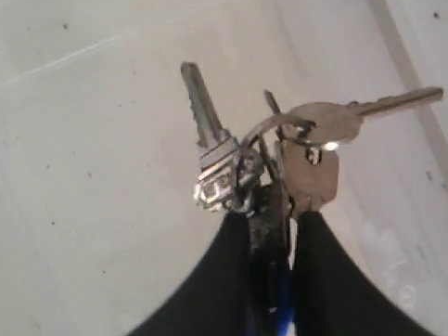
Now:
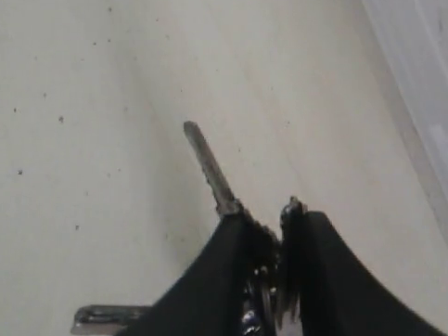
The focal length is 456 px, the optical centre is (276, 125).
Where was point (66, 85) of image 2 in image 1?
[75, 140]
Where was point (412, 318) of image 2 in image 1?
on the gripper
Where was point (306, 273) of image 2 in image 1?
on the gripper
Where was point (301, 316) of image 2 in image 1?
on the gripper
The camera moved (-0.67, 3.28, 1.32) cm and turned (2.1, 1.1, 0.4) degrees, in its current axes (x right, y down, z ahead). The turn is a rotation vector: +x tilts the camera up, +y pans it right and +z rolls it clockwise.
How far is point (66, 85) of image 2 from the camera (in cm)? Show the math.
Same point in image 1: (75, 140)
Lens distortion: small
Corrected for the turn = (75, 140) rotated by (-2.1, -1.1, -0.4) degrees = (64, 158)
Disparity in y = 158 - 85 = 73 px
Pixels from centre = 158 - 125 = 33 px
Depth = (focal length × move down - pixels from centre × move ahead) / disparity = (456 × 3.28 - 33 × 1.32) / 73 = (1495.68 - 43.56) / 73 = 1452.12 / 73 = 19.9 cm
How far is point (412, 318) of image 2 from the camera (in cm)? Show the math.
Same point in image 1: it moves with the camera, so can't triangulate
Estimated depth ≈ 7.2 cm
